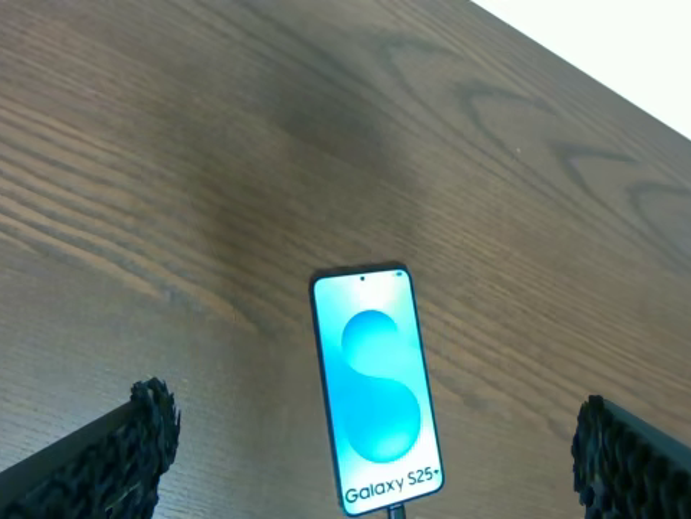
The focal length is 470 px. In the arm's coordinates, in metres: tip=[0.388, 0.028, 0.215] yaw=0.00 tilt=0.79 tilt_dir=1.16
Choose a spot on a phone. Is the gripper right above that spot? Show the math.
Phone: at (389, 470)
Where the gripper would land: (240, 393)
Error right in the image ≈ 0.099 m
Error up in the image ≈ -0.048 m
Image right, in the arm's axes = (cos(yaw), sin(yaw)) = (cos(0.00), sin(0.00)) = (1.000, 0.000)
Image up, in the arm's axes = (-sin(yaw), cos(yaw)) = (0.000, 1.000)
Move = error right × image right + error up × image up = 0.099 × (1.000, 0.000) + (-0.048) × (0.000, 1.000) = (0.099, -0.048) m
Goal = tip + move = (0.388, 0.028) + (0.099, -0.048) = (0.487, -0.020) m
Length of the move = √(0.099² + (-0.048)²) = 0.110 m
Lined up (within 0.02 m)? 0.110 ≥ 0.02, so no
